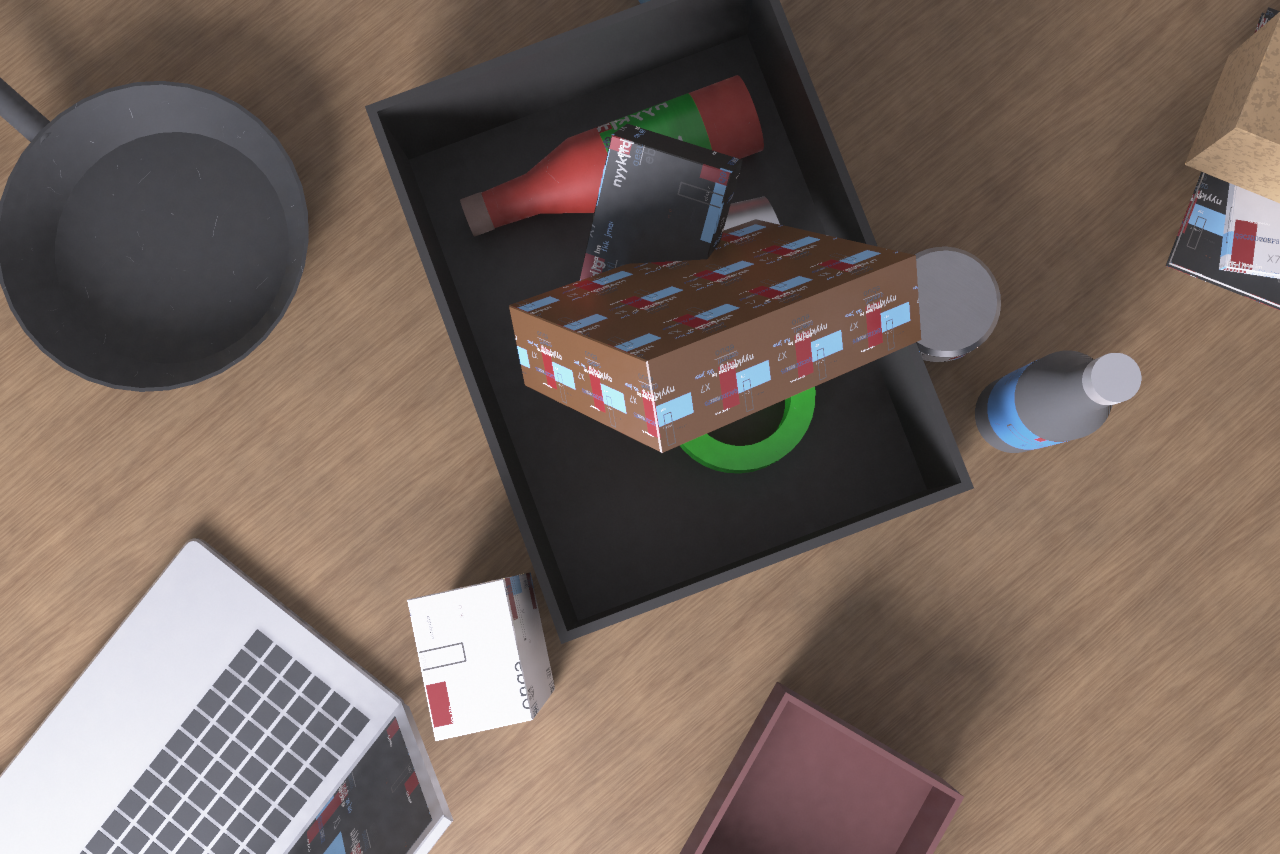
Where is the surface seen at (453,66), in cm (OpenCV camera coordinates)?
(-14.9, -28.8, 104.8)

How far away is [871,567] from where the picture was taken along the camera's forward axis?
3.308 ft

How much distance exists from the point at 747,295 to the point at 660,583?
0.286 meters

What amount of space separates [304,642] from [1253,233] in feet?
2.587

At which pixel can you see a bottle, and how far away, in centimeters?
[584, 155], 97.6 centimeters

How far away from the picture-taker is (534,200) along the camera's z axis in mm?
991

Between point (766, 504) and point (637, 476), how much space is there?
4.01 inches

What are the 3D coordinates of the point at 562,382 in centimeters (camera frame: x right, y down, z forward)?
(-4.9, -2.8, 83.6)

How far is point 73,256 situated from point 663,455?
0.492 meters

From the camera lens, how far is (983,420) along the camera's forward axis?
3.256 ft

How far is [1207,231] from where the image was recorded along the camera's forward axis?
1.015m

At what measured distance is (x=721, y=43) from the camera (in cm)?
104.3

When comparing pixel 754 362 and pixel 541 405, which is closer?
pixel 754 362

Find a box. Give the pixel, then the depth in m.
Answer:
(716, 330), 0.763 m

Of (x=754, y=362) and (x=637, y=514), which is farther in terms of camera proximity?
(x=637, y=514)

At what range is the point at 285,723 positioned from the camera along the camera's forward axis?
99.3 centimetres

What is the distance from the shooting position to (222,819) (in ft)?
3.239

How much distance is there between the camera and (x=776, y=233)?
92.0cm
